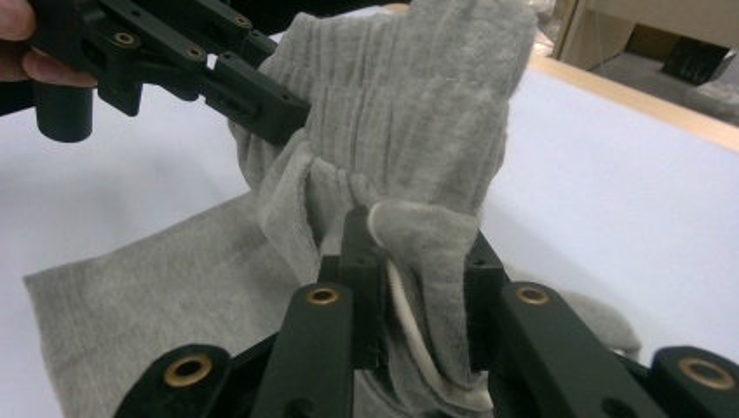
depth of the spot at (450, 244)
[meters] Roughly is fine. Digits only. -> 0.08
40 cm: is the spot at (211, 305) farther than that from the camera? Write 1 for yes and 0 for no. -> 0
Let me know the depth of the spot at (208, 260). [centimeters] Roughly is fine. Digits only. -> 22
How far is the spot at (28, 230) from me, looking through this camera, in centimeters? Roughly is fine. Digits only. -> 25
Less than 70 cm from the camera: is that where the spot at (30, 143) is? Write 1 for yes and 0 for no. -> 1
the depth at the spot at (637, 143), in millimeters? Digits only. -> 295
